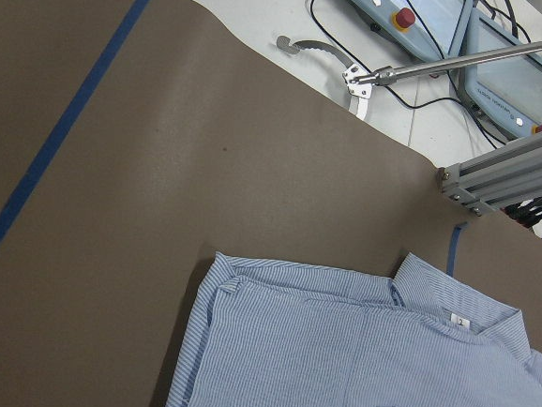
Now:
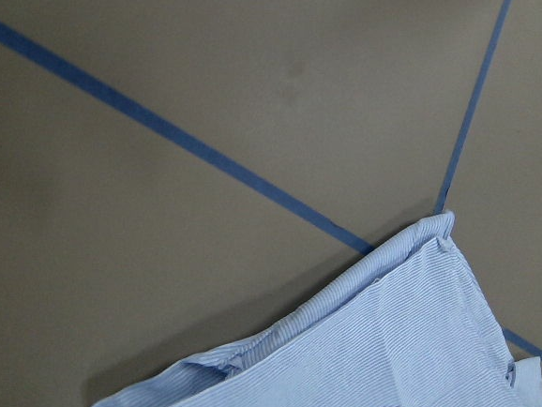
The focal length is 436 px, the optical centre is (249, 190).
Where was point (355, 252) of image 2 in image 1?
out of view
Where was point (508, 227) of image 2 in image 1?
out of view
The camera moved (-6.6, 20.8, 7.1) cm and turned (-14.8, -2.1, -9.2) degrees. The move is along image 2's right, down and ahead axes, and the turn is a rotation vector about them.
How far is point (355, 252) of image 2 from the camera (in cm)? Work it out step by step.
In image 1: out of view, so can't triangulate
Depth by eye ≈ 28.6 cm
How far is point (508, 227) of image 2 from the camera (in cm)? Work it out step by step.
In image 1: out of view, so can't triangulate
Depth by eye ≈ 35.7 cm
